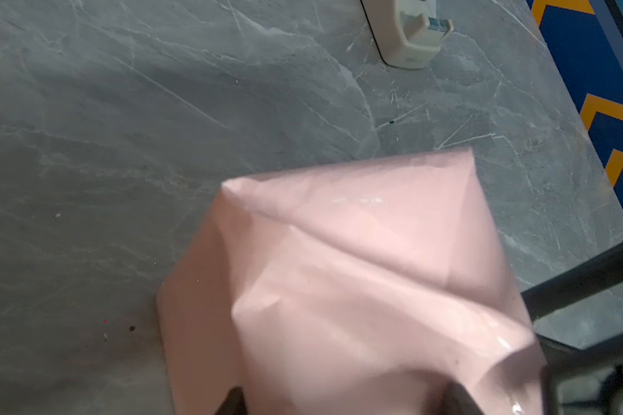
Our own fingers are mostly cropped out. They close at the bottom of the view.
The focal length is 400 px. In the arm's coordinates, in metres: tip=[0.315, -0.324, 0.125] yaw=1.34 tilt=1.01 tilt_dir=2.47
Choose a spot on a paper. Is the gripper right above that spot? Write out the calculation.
Paper: pixel (347, 276)
Where the gripper would land: (344, 412)
Error right in the picture ~ -0.010 m
Error up in the picture ~ 0.026 m
Picture right, in the arm's axes = (cos(yaw), sin(yaw)) = (cos(1.34), sin(1.34)) = (0.229, 0.973)
Picture up, in the arm's axes = (-sin(yaw), cos(yaw)) = (-0.973, 0.229)
Move = error right * picture right + error up * picture up = -0.010 * (0.229, 0.973) + 0.026 * (-0.973, 0.229) = (-0.028, -0.004) m
New position = tip + move = (0.315, -0.324) + (-0.028, -0.004) = (0.287, -0.328) m
Length of the move = sqrt((-0.028)**2 + (-0.004)**2) = 0.028 m
Lined up (within 0.02 m)? 0.028 >= 0.02, so no
